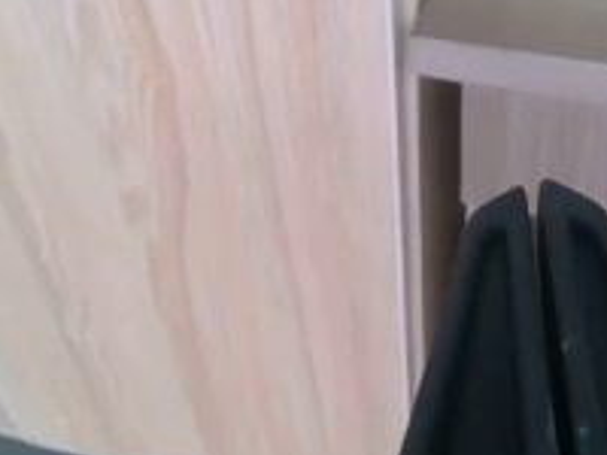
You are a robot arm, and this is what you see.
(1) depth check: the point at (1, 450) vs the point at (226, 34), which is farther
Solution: point at (1, 450)
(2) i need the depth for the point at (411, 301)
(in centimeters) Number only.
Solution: 69.5
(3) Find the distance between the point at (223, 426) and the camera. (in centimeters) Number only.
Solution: 88.8
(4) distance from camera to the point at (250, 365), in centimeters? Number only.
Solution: 80.4
